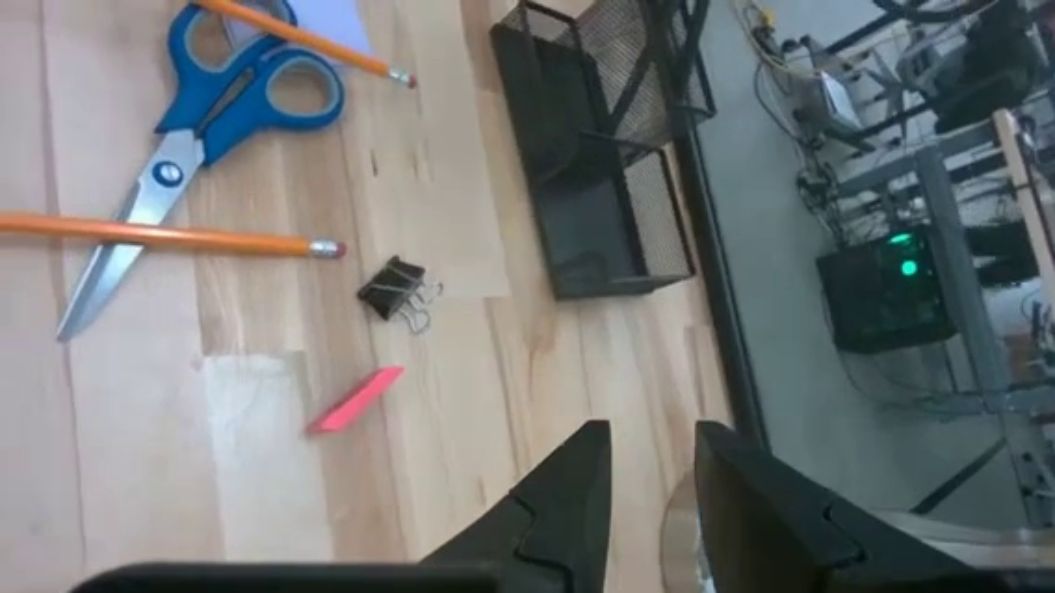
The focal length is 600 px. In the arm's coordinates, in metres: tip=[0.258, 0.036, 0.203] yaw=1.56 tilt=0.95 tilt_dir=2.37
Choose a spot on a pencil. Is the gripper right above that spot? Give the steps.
Pencil: at (19, 224)
Where the gripper would land: (264, 475)
Offset right in the picture ~ -0.098 m
Offset up in the picture ~ 0.088 m
Picture right, in the arm's axes = (cos(yaw), sin(yaw)) = (cos(1.56), sin(1.56)) = (0.011, 1.000)
Picture up, in the arm's axes = (-sin(yaw), cos(yaw)) = (-1.000, 0.011)
Move = offset right * picture right + offset up * picture up = -0.098 * (0.011, 1.000) + 0.088 * (-1.000, 0.011) = (-0.089, -0.097) m
New position = tip + move = (0.258, 0.036) + (-0.089, -0.097) = (0.169, -0.061) m
Distance to move = sqrt((-0.089)**2 + (-0.097)**2) = 0.132 m
Lined up (within 0.02 m)? 0.132 >= 0.02, so no
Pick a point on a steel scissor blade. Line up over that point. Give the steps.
Steel scissor blade: at (168, 175)
Where the gripper would land: (264, 475)
Offset right in the picture ~ -0.058 m
Offset up in the picture ~ 0.125 m
Picture right, in the arm's axes = (cos(yaw), sin(yaw)) = (cos(1.56), sin(1.56)) = (0.011, 1.000)
Picture up, in the arm's axes = (-sin(yaw), cos(yaw)) = (-1.000, 0.011)
Move = offset right * picture right + offset up * picture up = -0.058 * (0.011, 1.000) + 0.125 * (-1.000, 0.011) = (-0.126, -0.057) m
New position = tip + move = (0.258, 0.036) + (-0.126, -0.057) = (0.132, -0.021) m
Distance to move = sqrt((-0.126)**2 + (-0.057)**2) = 0.138 m
Already lined up (within 0.02 m)? 0.138 >= 0.02, so no
